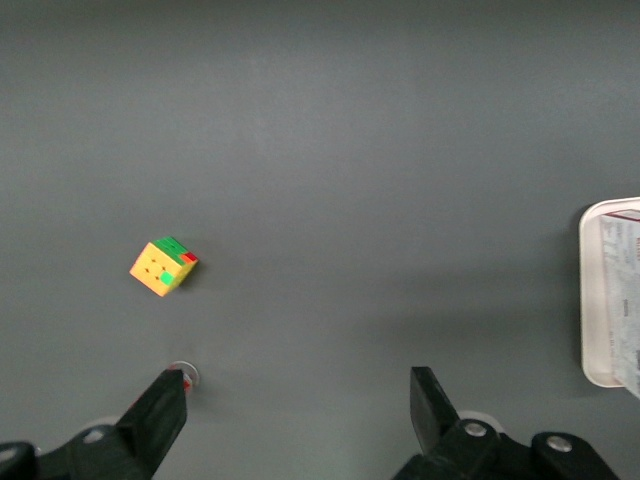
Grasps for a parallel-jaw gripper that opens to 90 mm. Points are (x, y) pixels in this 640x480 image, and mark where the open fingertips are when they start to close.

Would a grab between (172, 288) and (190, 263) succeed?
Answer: No

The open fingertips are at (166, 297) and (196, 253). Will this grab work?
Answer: Yes

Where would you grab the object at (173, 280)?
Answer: [[161, 234], [174, 293]]

